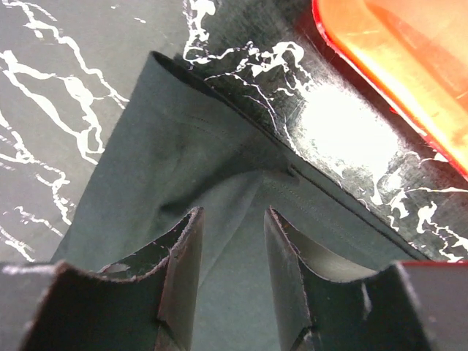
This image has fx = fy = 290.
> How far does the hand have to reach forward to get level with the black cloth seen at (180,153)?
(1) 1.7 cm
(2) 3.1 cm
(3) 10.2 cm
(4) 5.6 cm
4
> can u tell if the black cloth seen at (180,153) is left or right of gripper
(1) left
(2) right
1
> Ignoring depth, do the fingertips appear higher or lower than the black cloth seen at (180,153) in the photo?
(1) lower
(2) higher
1
